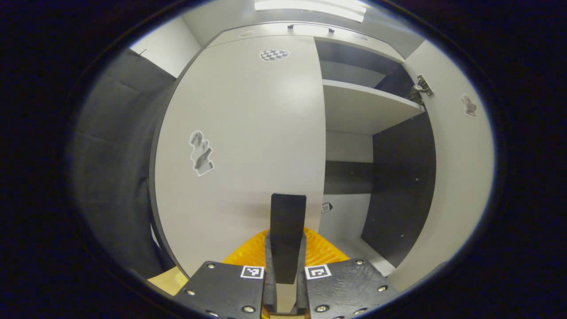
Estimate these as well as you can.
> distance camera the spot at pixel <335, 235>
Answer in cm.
approximately 46.1 cm
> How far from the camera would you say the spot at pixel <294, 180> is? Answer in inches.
approximately 6.2 in
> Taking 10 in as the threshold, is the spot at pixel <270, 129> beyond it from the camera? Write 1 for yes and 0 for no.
0
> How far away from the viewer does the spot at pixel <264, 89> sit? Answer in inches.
approximately 6.7 in
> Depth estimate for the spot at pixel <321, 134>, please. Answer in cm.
approximately 16.0 cm
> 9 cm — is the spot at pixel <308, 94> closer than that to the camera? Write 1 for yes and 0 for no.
0
